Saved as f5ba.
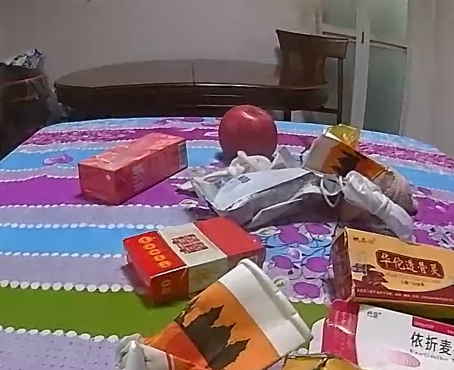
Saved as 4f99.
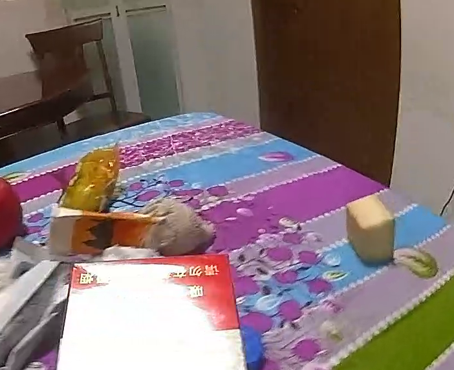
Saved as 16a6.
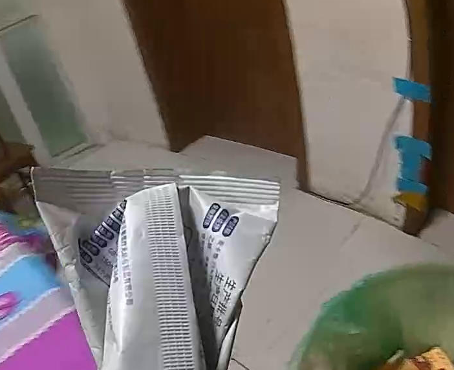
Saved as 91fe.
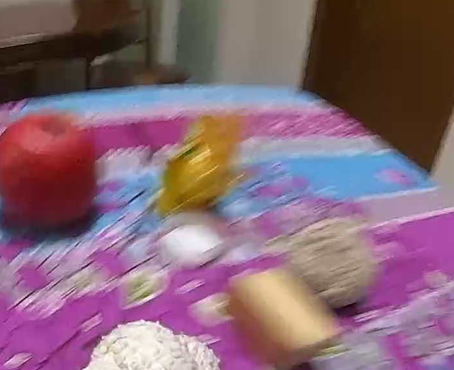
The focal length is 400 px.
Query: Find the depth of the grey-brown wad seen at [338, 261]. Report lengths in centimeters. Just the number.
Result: 21.6
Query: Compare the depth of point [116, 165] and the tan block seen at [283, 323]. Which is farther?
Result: point [116, 165]
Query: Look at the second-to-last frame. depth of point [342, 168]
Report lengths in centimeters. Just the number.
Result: 137.9
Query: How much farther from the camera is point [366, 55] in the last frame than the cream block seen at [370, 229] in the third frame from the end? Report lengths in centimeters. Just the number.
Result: 158.1
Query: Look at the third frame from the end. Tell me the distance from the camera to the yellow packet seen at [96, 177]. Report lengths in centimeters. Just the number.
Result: 39.1
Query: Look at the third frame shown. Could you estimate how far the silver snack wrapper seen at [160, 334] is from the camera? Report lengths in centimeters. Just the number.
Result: 8.4
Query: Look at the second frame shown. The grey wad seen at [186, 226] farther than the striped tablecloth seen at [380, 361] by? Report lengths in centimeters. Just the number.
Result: 8.8
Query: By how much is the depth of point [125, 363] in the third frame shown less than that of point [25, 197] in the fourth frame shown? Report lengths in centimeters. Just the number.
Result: 13.8
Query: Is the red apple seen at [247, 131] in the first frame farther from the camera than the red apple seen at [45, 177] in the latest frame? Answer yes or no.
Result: Yes
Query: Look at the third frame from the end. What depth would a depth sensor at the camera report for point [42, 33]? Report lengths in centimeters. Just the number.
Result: 175.7
